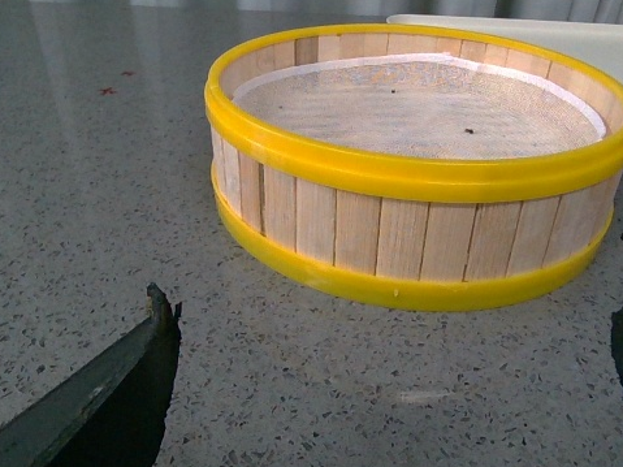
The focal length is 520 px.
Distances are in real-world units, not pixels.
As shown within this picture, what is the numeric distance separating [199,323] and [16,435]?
13.8cm

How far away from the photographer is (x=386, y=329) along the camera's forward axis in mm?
204

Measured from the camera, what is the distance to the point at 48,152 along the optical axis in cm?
32.8

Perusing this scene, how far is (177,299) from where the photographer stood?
8.59 inches

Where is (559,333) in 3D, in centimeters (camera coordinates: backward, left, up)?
(-20.3, -10.0, -4.0)

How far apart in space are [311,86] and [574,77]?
16.4 centimetres

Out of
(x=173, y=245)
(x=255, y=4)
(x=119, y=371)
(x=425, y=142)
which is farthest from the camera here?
(x=255, y=4)

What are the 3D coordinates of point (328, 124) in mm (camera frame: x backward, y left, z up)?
(-304, -10, 64)

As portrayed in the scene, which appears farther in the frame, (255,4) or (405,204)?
(255,4)

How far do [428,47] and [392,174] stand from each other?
0.217 m

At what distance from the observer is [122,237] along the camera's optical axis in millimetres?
254

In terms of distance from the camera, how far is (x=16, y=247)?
0.246m

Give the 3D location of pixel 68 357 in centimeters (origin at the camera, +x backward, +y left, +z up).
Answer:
(-19.1, 8.7, -4.4)

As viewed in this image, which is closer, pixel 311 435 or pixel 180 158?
pixel 311 435

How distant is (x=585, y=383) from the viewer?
0.596 feet

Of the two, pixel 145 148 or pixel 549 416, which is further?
pixel 145 148

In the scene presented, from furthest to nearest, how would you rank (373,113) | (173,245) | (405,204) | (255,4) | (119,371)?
(255,4) > (373,113) > (173,245) > (405,204) > (119,371)

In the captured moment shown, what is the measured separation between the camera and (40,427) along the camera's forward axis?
7.1cm

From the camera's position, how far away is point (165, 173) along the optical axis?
1.009 feet

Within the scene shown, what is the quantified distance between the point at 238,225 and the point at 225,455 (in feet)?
0.355

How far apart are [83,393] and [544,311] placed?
0.189m

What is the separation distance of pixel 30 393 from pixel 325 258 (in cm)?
11.3

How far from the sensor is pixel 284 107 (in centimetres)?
32.1
